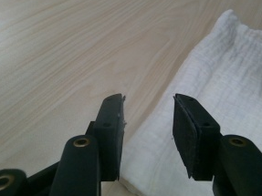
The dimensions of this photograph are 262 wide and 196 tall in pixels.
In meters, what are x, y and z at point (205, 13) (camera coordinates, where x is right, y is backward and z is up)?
(0.117, -0.308, 0.132)

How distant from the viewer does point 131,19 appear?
259mm

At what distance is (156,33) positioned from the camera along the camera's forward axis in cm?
25.5

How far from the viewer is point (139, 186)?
14.2cm

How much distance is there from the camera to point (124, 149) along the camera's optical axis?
16.0 cm

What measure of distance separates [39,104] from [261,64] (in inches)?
10.76

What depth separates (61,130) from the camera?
0.159 metres

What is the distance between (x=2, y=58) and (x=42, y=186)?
0.550 ft

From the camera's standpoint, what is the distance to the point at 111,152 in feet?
0.246

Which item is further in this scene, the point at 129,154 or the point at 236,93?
the point at 236,93

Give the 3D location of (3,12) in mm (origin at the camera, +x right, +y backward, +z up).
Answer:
(-144, -220, 97)

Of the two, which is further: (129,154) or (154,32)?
(154,32)

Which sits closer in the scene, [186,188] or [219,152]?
[219,152]

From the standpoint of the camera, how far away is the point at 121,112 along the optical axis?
91 mm

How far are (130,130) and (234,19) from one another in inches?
9.55

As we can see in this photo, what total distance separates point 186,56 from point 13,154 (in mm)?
203

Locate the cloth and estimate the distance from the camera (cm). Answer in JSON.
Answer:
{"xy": [248, 92], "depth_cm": 22.7}

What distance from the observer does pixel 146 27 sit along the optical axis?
25.8 cm
